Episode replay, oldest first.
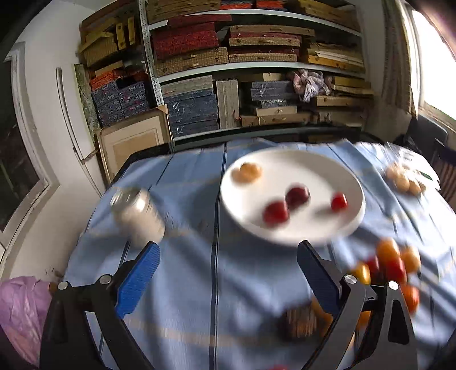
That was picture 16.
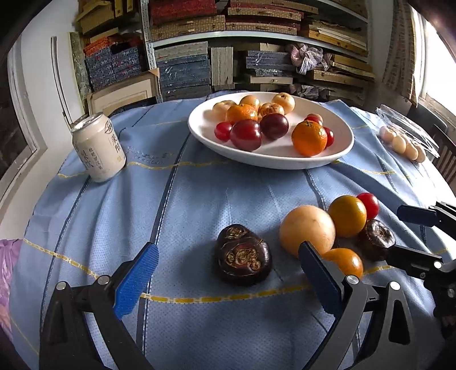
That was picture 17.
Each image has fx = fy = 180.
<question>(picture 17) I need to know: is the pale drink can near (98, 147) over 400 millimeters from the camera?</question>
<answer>nope</answer>
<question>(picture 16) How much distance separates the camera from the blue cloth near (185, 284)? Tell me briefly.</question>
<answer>Roughly 205 millimeters from the viewpoint.</answer>
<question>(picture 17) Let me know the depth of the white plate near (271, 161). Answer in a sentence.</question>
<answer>I'd say 166 millimeters.</answer>
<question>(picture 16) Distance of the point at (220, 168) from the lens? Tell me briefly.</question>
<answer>Roughly 428 millimeters from the viewpoint.</answer>
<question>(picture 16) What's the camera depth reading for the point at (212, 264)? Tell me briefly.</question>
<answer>Roughly 227 millimeters from the viewpoint.</answer>
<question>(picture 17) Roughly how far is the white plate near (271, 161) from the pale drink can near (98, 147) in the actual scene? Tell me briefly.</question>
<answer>About 210 millimeters, straight-line.</answer>
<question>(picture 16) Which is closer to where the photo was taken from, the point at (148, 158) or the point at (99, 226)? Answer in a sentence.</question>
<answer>I'd say the point at (99, 226).</answer>
